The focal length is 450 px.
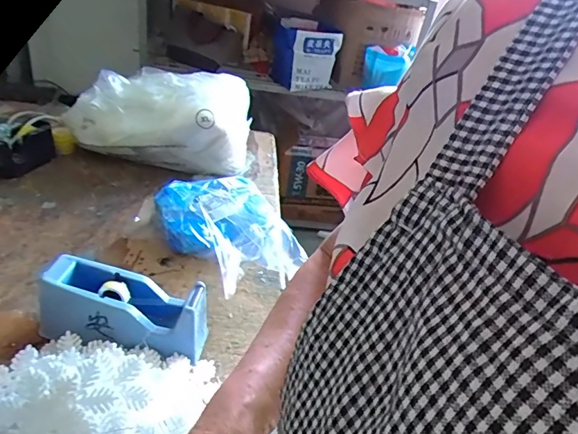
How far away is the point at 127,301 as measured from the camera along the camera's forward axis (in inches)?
22.51

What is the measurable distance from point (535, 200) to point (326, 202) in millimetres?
2152

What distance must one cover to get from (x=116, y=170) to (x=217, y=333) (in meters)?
0.485

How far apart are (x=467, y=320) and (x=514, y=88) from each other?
92 millimetres

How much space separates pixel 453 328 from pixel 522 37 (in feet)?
0.386

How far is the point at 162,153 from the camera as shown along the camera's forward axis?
3.159 ft

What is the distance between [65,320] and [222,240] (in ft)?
0.834

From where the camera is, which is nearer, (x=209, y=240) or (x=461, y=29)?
(x=461, y=29)

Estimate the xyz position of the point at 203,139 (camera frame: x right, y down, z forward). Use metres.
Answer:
(-0.183, -0.166, 0.958)

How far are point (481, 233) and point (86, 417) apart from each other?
17.42 inches

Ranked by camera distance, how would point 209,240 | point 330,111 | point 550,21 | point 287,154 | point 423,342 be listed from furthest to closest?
point 330,111 > point 287,154 > point 209,240 > point 550,21 > point 423,342

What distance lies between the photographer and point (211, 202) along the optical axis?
2.624ft

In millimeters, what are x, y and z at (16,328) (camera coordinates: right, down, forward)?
(-357, 147, 585)

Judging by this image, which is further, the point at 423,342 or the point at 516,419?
the point at 423,342

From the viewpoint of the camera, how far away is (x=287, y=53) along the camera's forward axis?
1.661 m

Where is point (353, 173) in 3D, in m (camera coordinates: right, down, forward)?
(0.046, -0.031, 0.317)

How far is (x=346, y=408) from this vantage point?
150 millimetres

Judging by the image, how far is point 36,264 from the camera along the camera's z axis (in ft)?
2.278

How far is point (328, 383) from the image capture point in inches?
6.46

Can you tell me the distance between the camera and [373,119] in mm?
266

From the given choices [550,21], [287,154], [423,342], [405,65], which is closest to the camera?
[423,342]

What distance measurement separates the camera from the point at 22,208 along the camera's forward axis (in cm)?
79.7

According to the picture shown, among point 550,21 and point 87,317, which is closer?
point 550,21
